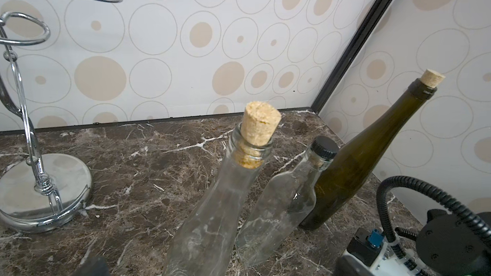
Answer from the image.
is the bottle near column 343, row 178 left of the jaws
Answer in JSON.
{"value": false}

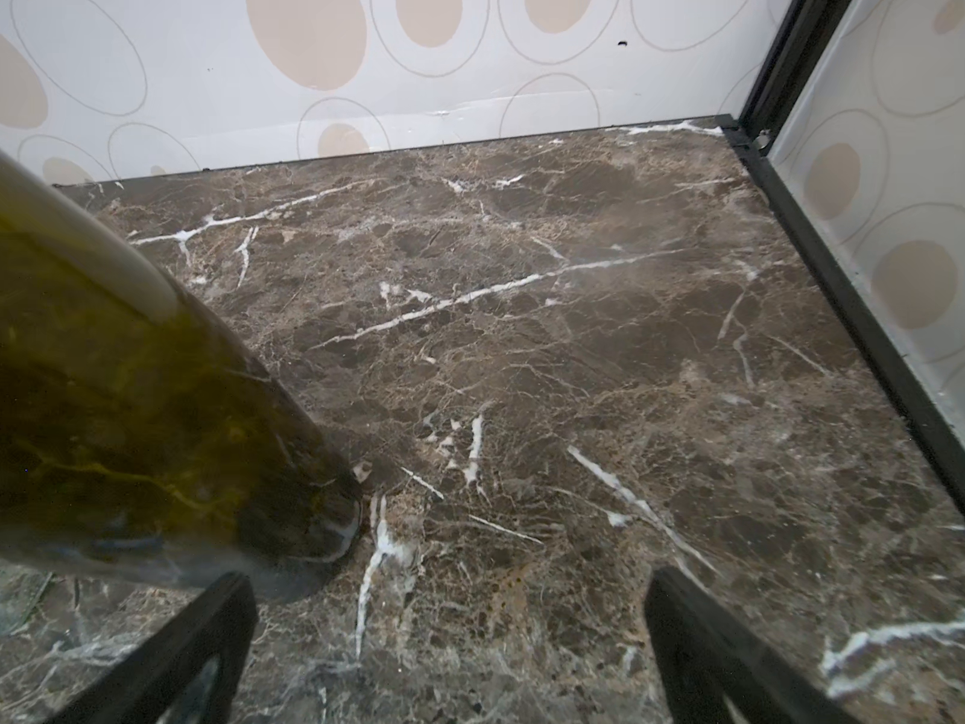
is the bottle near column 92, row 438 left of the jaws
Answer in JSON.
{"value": true}

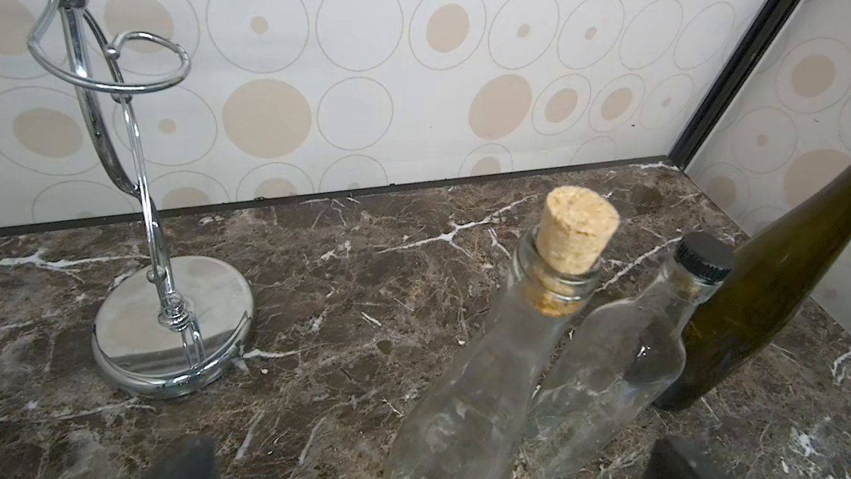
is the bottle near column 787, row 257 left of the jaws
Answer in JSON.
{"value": false}

